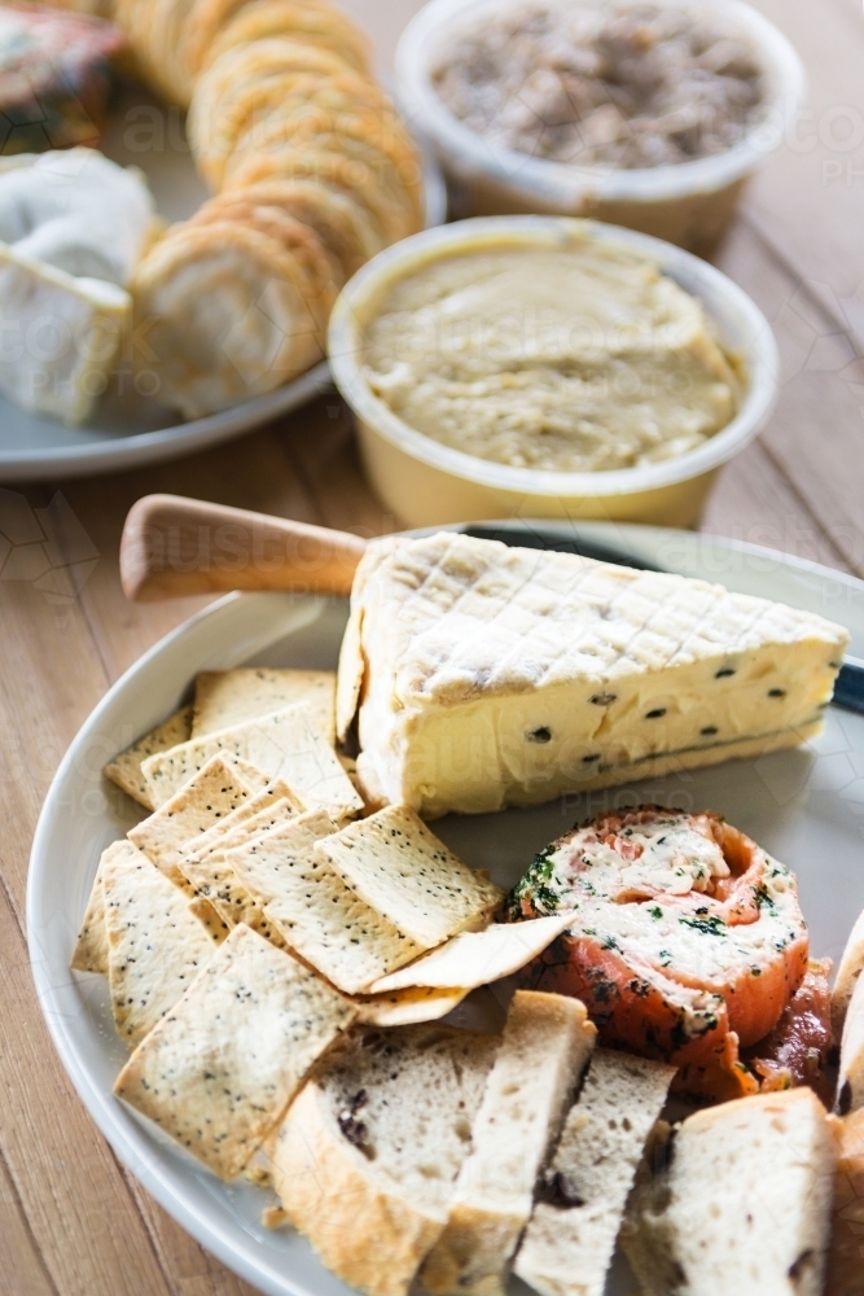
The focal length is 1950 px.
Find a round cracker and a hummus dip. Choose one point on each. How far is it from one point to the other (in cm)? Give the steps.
Round cracker: at (222, 316), depth: about 54.3 cm
Hummus dip: at (552, 358), depth: about 54.0 cm
Offset across the image: about 9.2 cm
Depth offset = 54.3 - 54.0 = 0.3 cm
Total distance = sqrt(offset across the image^2 + depth offset^2) = sqrt(9.2^2 + 0.3^2) = 9.2 cm
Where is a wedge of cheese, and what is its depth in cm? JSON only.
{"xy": [562, 675], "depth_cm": 45.4}
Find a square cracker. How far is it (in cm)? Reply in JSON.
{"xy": [233, 1050], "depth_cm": 40.3}
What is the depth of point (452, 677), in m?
0.446
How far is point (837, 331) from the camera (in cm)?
62.4
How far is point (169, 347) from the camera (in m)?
0.551
